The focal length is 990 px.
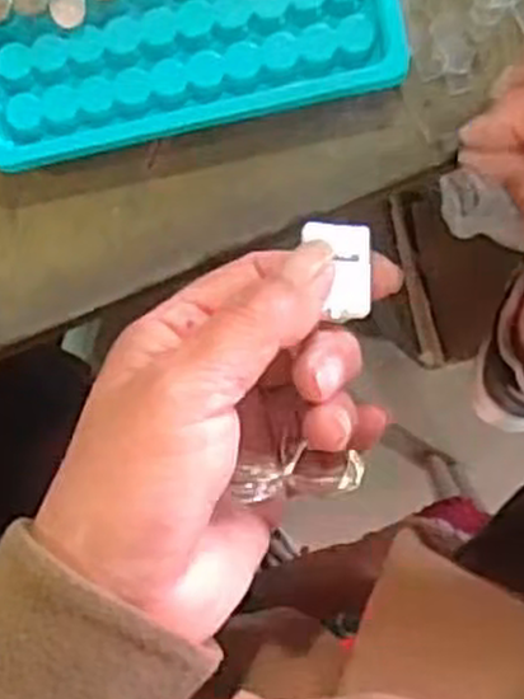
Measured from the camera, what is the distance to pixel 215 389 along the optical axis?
0.847 ft

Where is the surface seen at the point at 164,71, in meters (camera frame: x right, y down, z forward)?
(-0.030, -0.083, 0.310)

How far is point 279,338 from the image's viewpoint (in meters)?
0.268

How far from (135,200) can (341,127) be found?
0.067 meters

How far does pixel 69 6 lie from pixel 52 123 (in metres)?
0.034

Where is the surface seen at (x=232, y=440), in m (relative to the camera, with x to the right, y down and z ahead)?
(-0.008, 0.025, 0.264)

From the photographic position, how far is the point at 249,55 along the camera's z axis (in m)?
0.309

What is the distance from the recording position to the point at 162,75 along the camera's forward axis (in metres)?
0.309

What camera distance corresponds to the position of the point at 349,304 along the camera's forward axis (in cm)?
28.6

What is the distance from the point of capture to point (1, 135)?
310mm

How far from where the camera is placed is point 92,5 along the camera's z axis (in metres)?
0.310

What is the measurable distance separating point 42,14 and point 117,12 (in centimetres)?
2.3

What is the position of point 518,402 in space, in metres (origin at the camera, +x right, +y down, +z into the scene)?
(0.191, 0.041, 0.741)

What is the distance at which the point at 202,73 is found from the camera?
1.013ft

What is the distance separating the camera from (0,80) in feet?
1.027
